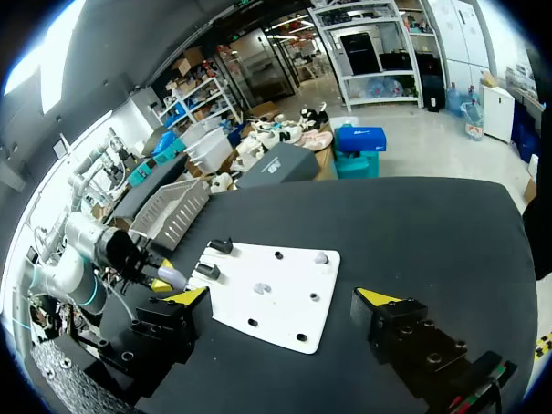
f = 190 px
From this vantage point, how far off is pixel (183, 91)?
Looks like 3.16 metres.

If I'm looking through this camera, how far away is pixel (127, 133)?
Somewhere near 3.44 metres.

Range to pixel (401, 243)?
The depth is 0.24 metres.

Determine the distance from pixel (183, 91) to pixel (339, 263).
Straight line: 4.33 metres.

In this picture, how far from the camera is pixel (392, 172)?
I'd estimate 1.39 metres.

